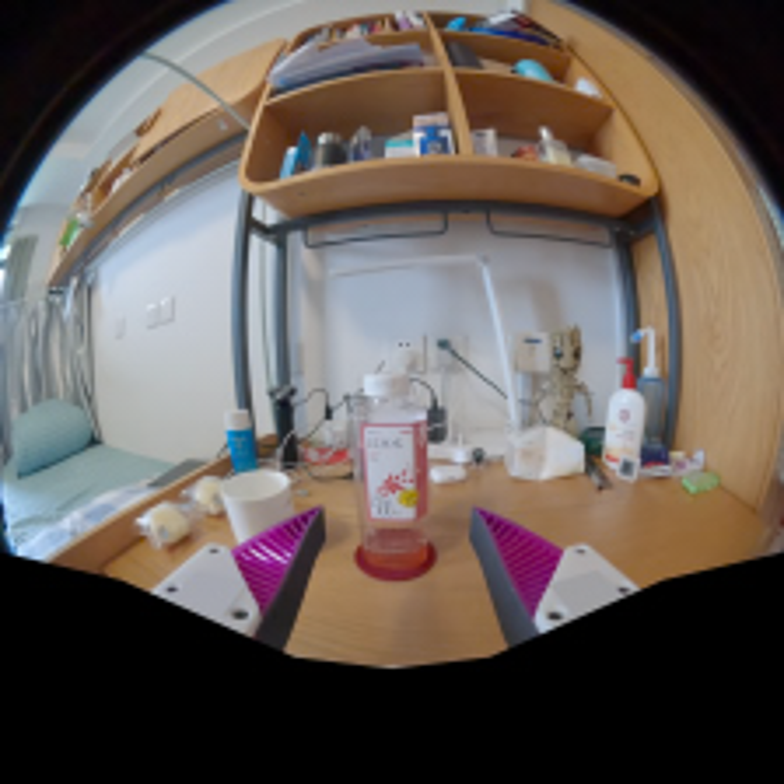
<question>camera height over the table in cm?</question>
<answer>22 cm.</answer>
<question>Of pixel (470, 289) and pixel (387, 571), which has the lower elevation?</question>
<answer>Pixel (387, 571).</answer>
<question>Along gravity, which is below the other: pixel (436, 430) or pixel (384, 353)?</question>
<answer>Pixel (436, 430).</answer>
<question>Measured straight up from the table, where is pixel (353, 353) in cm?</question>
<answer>20 cm.</answer>
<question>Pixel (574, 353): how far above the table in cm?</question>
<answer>20 cm.</answer>
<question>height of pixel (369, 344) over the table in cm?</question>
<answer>22 cm.</answer>
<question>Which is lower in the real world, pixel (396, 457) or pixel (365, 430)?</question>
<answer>Pixel (396, 457).</answer>
